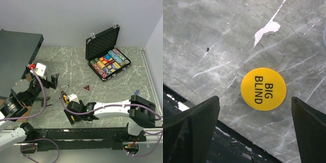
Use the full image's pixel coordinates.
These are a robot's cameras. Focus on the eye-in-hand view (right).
Query: What's the fingertip-to-target distance if the target is the yellow BIG BLIND button at (x=263, y=89)?
Result: 1.7cm.
